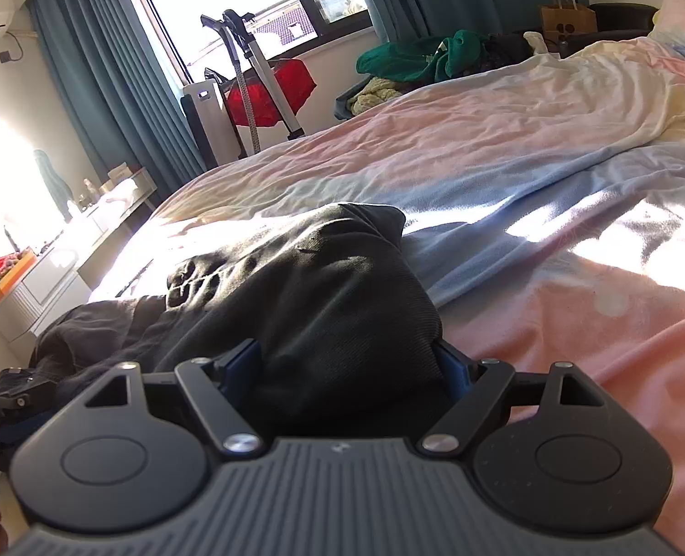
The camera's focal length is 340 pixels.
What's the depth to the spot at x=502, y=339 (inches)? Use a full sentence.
From the viewpoint of this photo, the spot at x=502, y=339 is 7.0 inches away.

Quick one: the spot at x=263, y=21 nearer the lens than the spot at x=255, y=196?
nope

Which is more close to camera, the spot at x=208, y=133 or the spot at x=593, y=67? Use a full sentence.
Of the spot at x=208, y=133 and the spot at x=593, y=67, nearest the camera position is the spot at x=593, y=67.

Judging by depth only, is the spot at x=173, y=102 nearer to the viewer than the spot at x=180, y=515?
nope

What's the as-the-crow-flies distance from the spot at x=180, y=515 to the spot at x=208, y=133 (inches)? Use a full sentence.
The estimated distance from the spot at x=208, y=133 to the spot at x=180, y=515 is 48.2 inches.

